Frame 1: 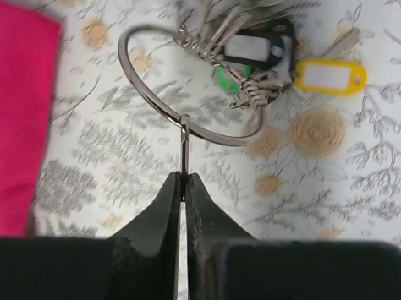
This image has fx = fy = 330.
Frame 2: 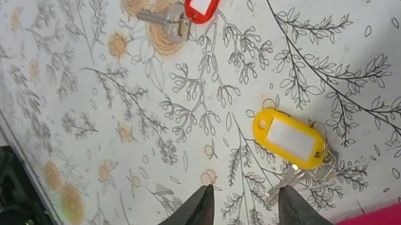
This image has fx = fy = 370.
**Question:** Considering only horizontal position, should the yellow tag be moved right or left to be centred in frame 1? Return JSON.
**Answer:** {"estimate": "left"}

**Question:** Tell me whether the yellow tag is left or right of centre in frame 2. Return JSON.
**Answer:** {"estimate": "right"}

